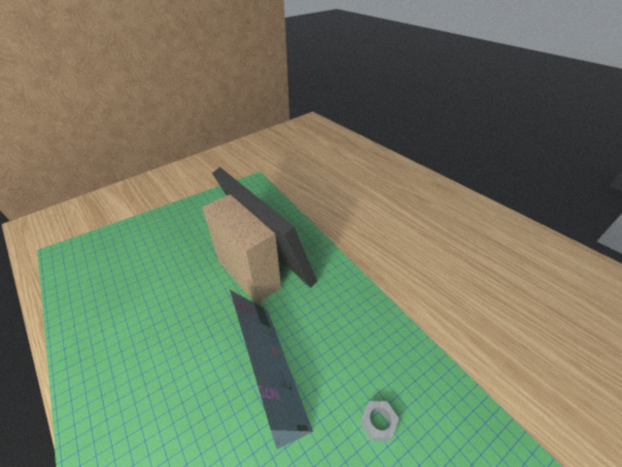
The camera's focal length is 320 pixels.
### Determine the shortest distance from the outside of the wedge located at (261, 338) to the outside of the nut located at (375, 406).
4cm

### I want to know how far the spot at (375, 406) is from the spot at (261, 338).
11cm

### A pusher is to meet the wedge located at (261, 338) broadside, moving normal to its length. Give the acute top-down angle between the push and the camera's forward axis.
67°

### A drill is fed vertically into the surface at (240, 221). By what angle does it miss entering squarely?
0°

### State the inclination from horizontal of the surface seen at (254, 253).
89°

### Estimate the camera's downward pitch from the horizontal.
44°

